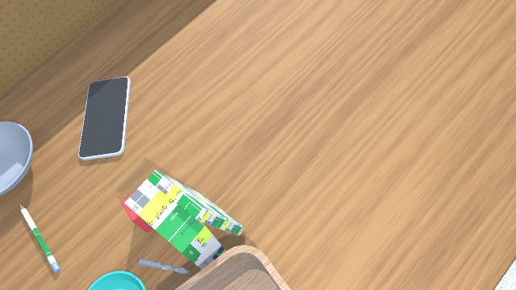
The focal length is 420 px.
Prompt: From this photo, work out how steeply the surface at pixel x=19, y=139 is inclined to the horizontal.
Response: 45°

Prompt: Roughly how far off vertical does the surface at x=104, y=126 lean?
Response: 90°

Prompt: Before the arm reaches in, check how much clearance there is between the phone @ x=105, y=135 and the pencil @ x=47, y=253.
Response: 11 cm

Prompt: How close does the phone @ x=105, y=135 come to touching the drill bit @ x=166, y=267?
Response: 18 cm

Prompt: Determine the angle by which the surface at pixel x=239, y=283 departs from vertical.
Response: 89°

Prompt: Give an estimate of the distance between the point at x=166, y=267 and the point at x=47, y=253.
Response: 18 cm

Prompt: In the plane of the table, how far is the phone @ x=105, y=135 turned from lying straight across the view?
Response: 85°

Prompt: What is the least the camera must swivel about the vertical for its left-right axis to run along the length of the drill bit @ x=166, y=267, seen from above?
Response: 13°

